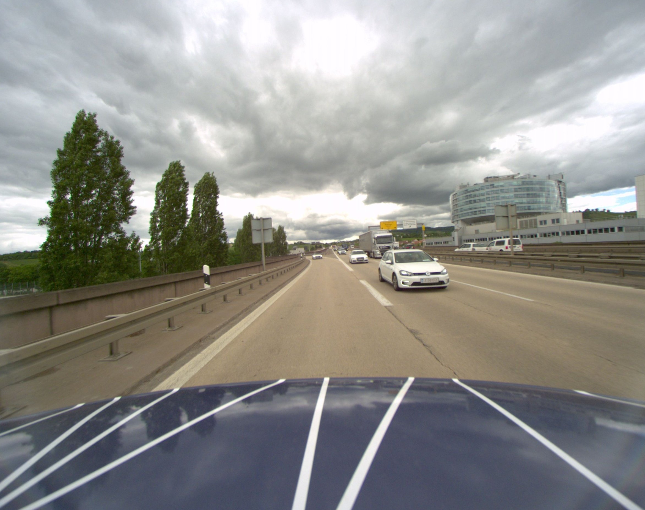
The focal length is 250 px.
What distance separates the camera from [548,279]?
996 centimetres

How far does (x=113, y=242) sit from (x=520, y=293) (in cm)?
2227

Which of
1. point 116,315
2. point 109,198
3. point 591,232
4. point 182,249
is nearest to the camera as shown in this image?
point 116,315

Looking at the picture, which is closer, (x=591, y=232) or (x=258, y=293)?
(x=258, y=293)

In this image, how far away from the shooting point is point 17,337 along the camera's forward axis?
347cm

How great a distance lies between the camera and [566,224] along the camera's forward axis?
74925mm

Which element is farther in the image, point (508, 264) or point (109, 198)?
point (109, 198)

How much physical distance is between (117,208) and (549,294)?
23519 millimetres

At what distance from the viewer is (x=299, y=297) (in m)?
9.23

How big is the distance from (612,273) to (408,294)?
8.12m

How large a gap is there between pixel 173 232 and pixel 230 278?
18.8m

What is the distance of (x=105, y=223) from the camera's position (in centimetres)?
1714

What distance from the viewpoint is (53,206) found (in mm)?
15945

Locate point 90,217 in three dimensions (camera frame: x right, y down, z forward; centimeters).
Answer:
(-1509, -244, 1663)

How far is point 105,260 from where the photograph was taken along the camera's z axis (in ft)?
51.9

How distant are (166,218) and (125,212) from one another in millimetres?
8030

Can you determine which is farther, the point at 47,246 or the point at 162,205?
the point at 162,205

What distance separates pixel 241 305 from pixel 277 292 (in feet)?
8.79

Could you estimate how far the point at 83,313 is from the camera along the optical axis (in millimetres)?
4382

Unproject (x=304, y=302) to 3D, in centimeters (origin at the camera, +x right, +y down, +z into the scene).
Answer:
(-58, 156, 825)

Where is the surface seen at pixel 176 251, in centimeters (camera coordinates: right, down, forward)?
(-1486, -32, 2587)

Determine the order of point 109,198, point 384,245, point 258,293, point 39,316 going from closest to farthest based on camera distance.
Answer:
point 39,316 < point 258,293 < point 109,198 < point 384,245

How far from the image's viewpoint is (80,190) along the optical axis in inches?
623
